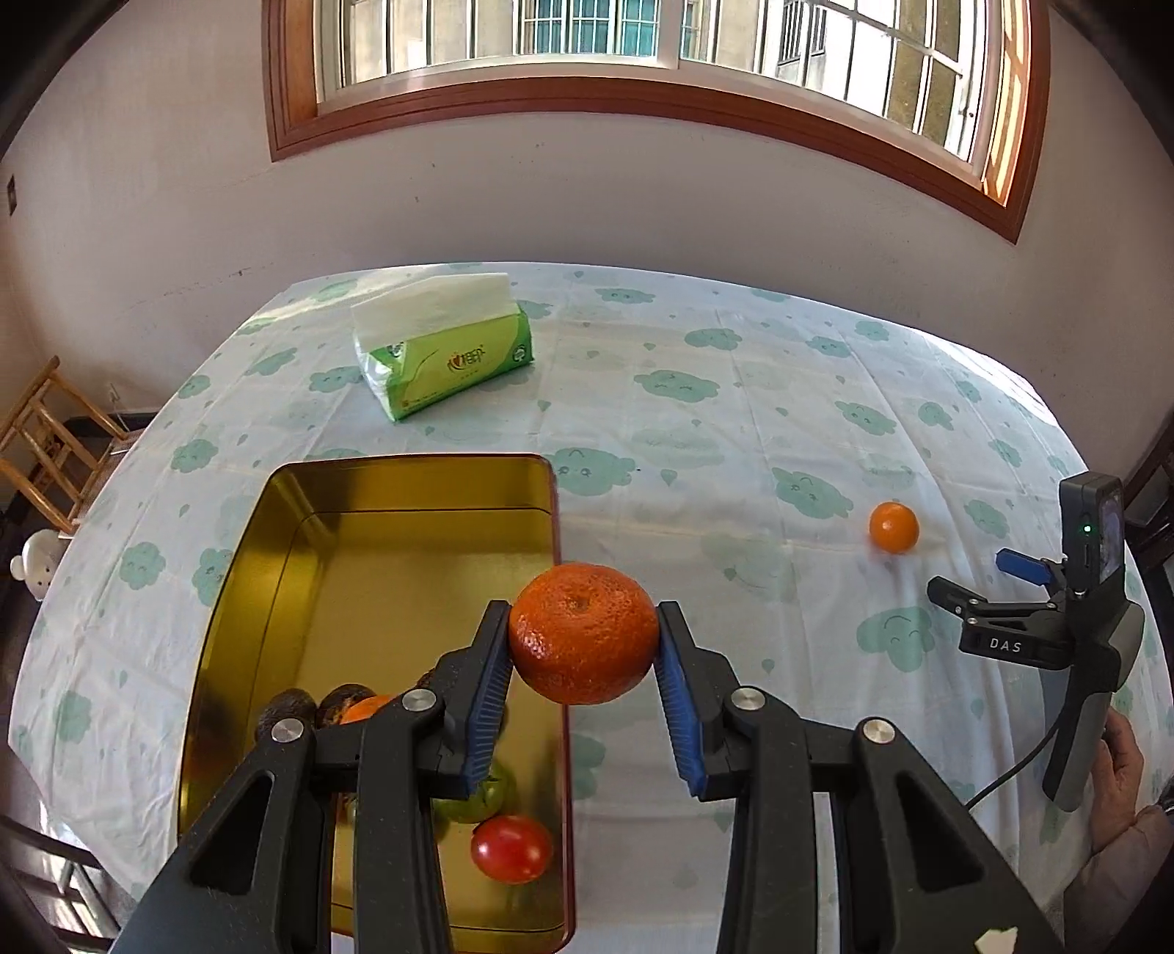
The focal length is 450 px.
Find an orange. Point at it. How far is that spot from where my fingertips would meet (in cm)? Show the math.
Where the fingertips would meet: at (583, 616), depth ~ 13.1 cm
Orange: at (585, 630), depth ~ 10.0 cm
Ahead = object depth - fingertip depth = 10.0 - 13.1 = -3.1 cm
Right of the fingertips ~ 0.0 cm
Down from the fingertips ~ -0.5 cm
Total distance = sqrt(ahead**2 + right**2 + down**2) = sqrt((-3.1)**2 + 0.0**2 + (-0.5)**2) = 3.1 cm
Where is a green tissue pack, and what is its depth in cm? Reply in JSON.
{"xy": [434, 336], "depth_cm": 31.4}
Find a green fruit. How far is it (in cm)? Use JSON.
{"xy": [495, 789], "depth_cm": 15.1}
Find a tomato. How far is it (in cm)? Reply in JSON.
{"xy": [511, 846], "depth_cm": 13.7}
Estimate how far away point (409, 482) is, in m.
0.25
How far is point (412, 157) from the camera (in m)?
0.60
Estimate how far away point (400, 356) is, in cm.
31.1
